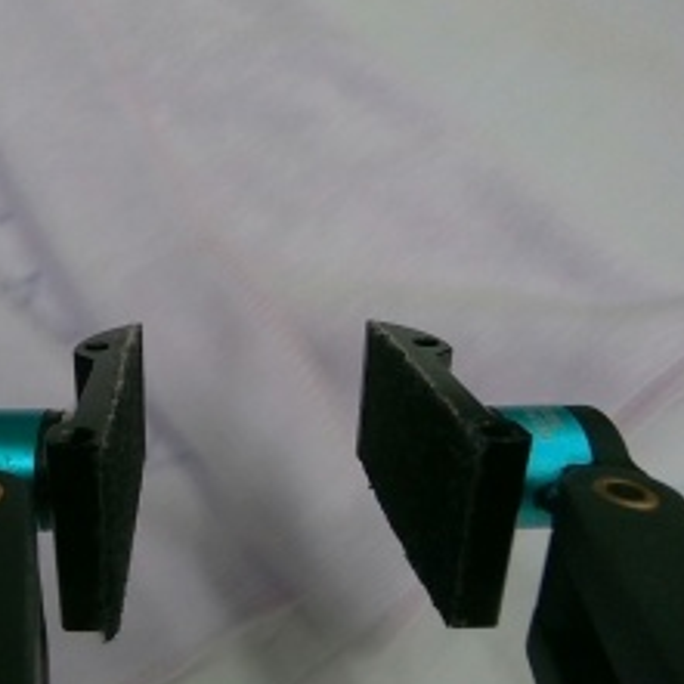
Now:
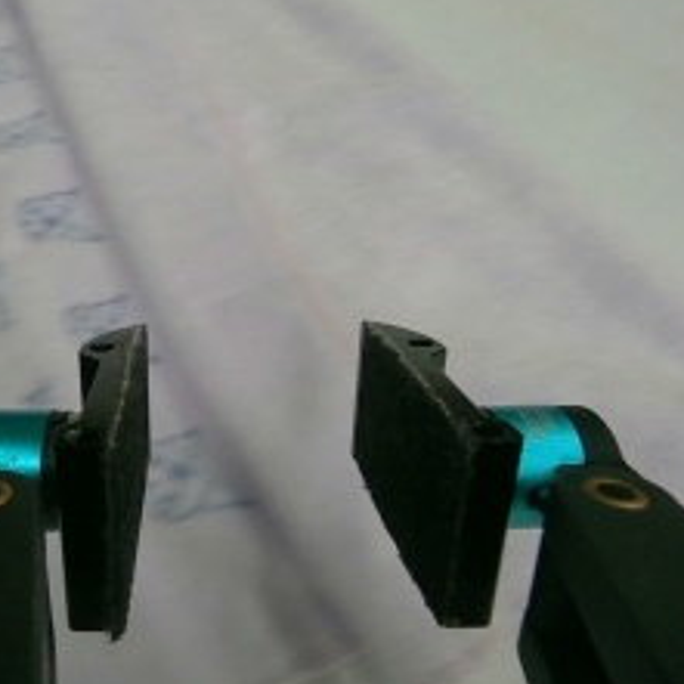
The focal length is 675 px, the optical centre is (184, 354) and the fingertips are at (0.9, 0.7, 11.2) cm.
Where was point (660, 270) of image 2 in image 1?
[565, 205]
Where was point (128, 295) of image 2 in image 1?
[40, 262]
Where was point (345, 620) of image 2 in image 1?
[279, 572]
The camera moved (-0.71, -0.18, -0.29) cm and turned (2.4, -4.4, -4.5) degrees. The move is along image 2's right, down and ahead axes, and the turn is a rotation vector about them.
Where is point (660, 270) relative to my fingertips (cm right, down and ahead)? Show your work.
Same point in image 1: (565, 205)
Lens distortion: small, but the parallax is too slight for a reliable depth
Estimated depth: about 19.7 cm
Right of the camera = (x - centre x) * depth / focal length = (660 - 184) * 19.7 / 675 = 13.9 cm
Down from the camera = (y - centre y) * depth / focal length = (270 - 354) * 19.7 / 675 = -2.5 cm
Offset = (right, down, depth) - fingertips = (13.9, -2.5, 19.7) - (0.9, 0.7, 11.2) = (13.0, -3.2, 8.5) cm
Would the fingertips close on that exact spot? no
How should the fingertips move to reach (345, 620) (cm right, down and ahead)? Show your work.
Same point in image 1: (279, 572)
Lens distortion: small
Without the rotation = (279, 572) rotated by (-2.4, 4.4, 4.5) degrees = (315, 616)
Parallax in x = 315 - 345 = -30 px
Pixels from centre = 315 - 184 = 131 px
Depth = (focal length * move right - pixels from centre * move ahead) / parallax = (675 * (-0.71) - 131 * (-0.29)) / (-30) = (-479.25 - (-37.99)) / (-30) = -441.26 / (-30) = 14.7 cm
Right of the camera = (x - centre x) * depth / focal length = (345 - 184) * 14.7 / 675 = 3.5 cm
Down from the camera = (y - centre y) * depth / focal length = (620 - 354) * 14.7 / 675 = 5.8 cm
Offset = (right, down, depth) - fingertips = (3.5, 5.8, 14.7) - (0.9, 0.7, 11.2) = (2.6, 5.1, 3.5) cm
Would the fingertips close on that exact spot? no
